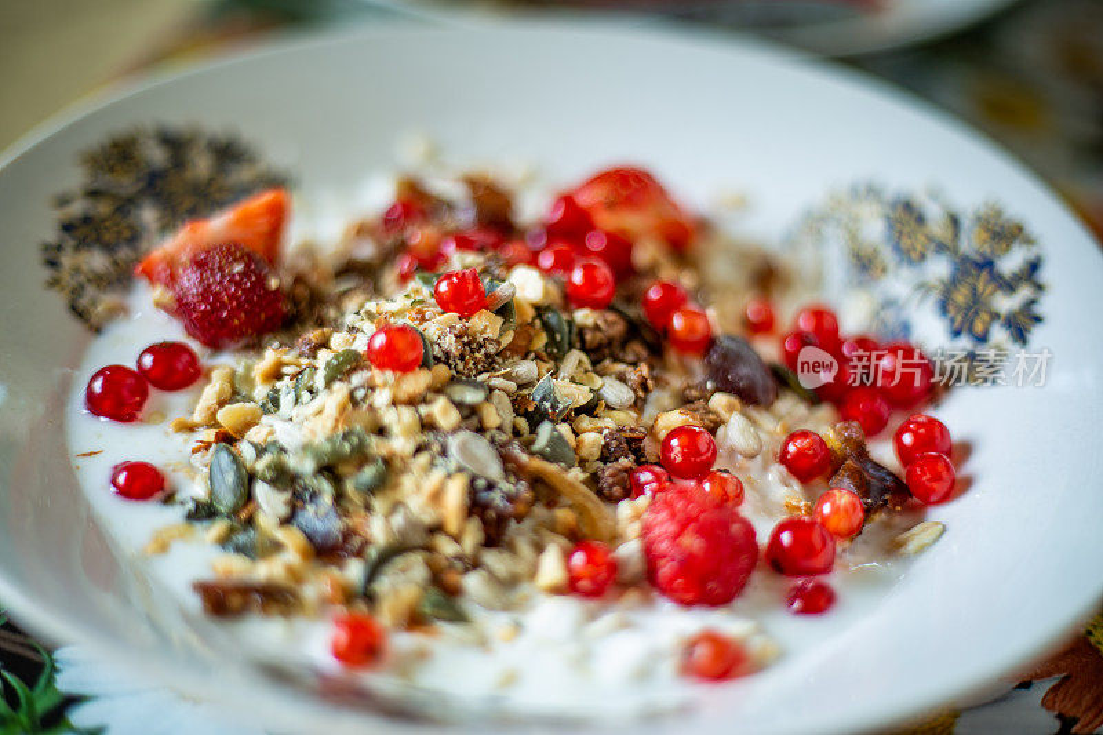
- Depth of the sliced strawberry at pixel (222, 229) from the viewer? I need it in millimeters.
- 249 millimeters
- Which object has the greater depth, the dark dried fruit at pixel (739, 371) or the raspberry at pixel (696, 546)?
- the dark dried fruit
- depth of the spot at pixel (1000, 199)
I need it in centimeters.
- 25.7 centimeters
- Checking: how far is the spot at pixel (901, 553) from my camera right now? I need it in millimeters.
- 212 millimeters
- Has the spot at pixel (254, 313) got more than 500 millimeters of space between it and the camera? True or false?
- false
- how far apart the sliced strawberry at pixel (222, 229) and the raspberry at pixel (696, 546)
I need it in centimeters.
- 10.8 centimeters
